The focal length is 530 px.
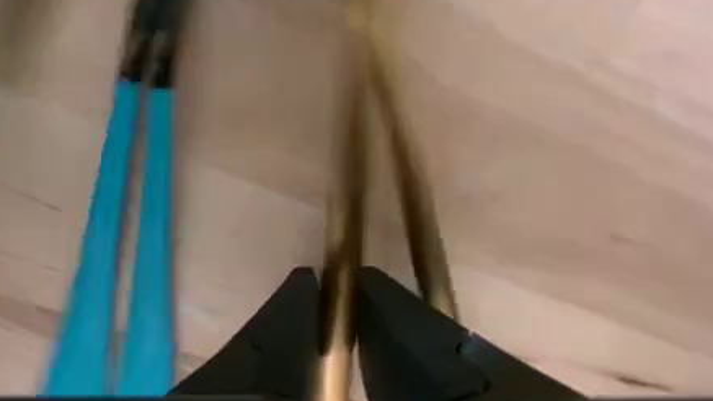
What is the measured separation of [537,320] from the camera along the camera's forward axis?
0.12 m

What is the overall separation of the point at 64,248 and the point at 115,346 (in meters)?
0.03

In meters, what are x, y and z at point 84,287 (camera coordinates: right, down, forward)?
(-0.060, 0.019, 0.111)

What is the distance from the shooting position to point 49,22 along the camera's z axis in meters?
0.09

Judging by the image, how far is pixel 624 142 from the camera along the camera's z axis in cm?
10.8

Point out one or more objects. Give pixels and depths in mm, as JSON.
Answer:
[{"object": "thin gold utensil", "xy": [349, 193], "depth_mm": 108}]

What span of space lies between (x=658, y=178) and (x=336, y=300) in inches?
2.69

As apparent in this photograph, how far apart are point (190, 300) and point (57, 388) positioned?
4.0 centimetres

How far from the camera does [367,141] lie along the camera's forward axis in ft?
0.34

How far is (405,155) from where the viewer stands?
4.18 inches

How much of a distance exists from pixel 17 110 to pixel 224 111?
0.04 m

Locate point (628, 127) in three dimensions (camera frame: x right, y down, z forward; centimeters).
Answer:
(5.1, -1.4, 10.7)

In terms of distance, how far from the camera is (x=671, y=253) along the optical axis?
116 millimetres

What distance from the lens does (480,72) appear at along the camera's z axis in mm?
102

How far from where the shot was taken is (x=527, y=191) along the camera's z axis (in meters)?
0.11
